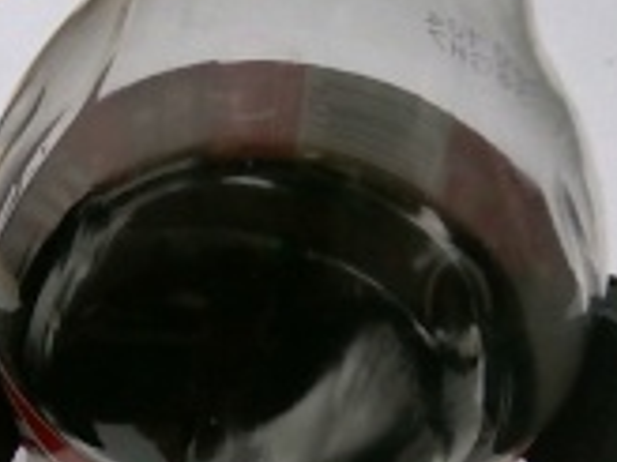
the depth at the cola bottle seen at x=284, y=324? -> I'd say 73 mm.
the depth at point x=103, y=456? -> I'd say 75 mm.
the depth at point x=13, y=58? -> I'd say 275 mm.
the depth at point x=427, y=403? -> I'd say 77 mm.
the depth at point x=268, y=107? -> I'd say 71 mm.
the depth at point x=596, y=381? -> I'd say 97 mm.
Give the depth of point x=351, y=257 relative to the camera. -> Somewhere near 73 mm.
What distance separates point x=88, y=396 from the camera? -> I'd estimate 76 mm.
